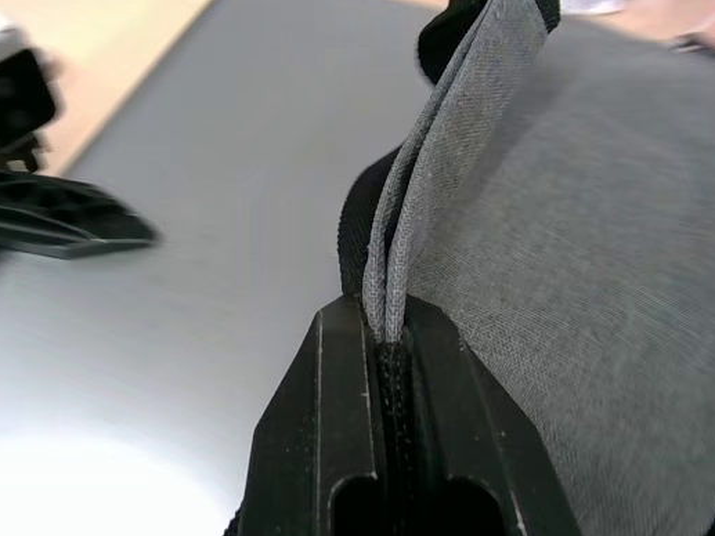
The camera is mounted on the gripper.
Question: For this image, determine the depth of the point at x=576, y=480. Use millimeters. Digits only.
Answer: 99

Question: Taking depth into account, what's the distance between the point at x=396, y=439 and the point at x=499, y=275 (millimeters)? Digits only.
Answer: 55

Question: Depth order question: does the point at x=396, y=439 come after the point at x=169, y=533 going away from the camera? True or false?
Answer: False.

Question: What's the z-distance of the point at x=624, y=209 from the camera (millimeters)? Digits only.
Answer: 133

Question: Tell me the distance between the camera and the point at x=548, y=395. Use millimeters. Digits only.
Answer: 104

Question: What is the depth value of the point at x=499, y=275 (millimeters)? Digits only.
Answer: 114

